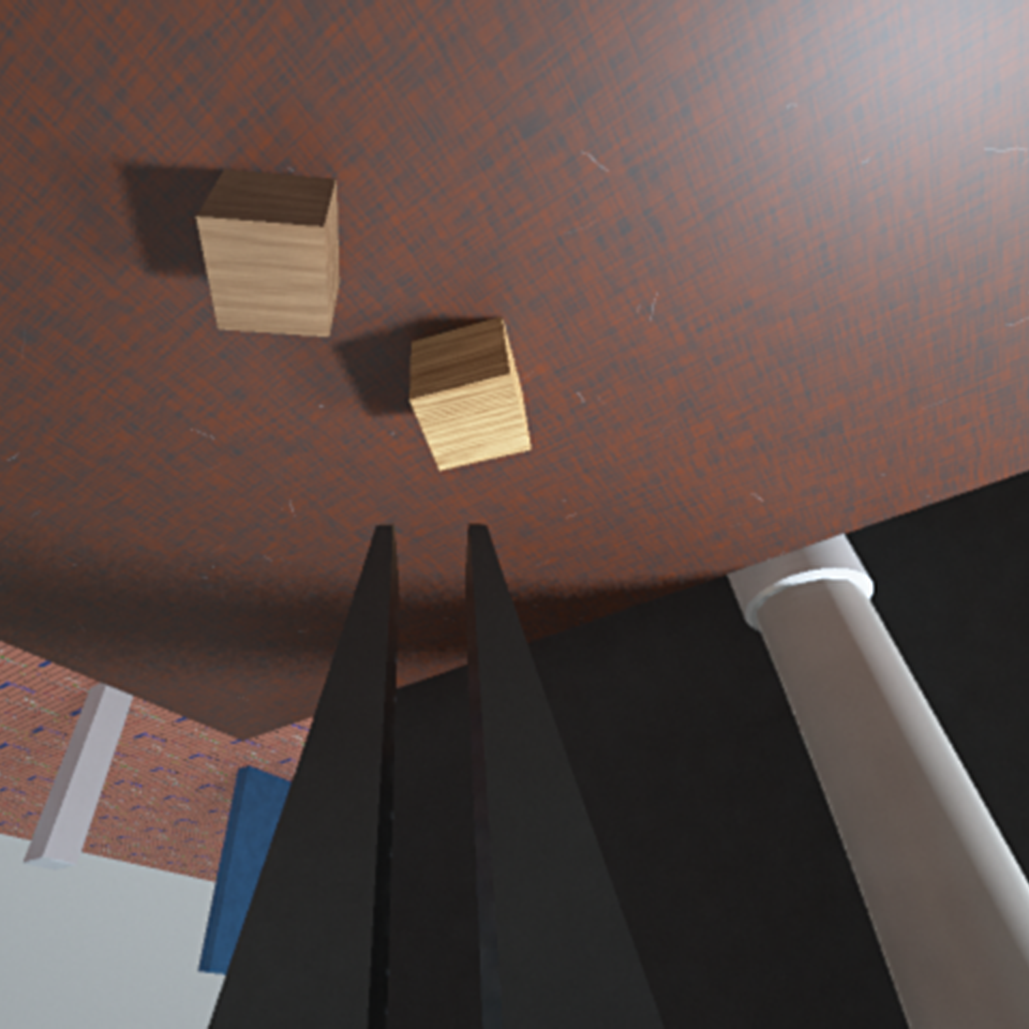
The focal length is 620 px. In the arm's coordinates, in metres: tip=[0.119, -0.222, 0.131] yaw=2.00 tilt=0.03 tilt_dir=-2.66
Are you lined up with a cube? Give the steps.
Cube: pixel (271, 251)
Going straight down, the gripper lands at: (429, 104)
Offset right in the image ≈ -0.062 m
Offset up in the image ≈ -0.037 m
Image right, in the arm's axes = (cos(yaw), sin(yaw)) = (cos(2.00), sin(2.00)) = (-0.416, 0.909)
Image up, in the arm's axes = (-sin(yaw), cos(yaw)) = (-0.909, -0.416)
Move = offset right × image right + offset up × image up = -0.062 × (-0.416, 0.909) + (-0.037) × (-0.909, -0.416) = (0.059, -0.041) m
Target = tip + move = (0.119, -0.222) + (0.059, -0.041) = (0.178, -0.263) m
Distance to move = √(0.059² + (-0.041)²) = 0.072 m
Lined up (within 0.02 m)? 0.072 ≥ 0.02, so no
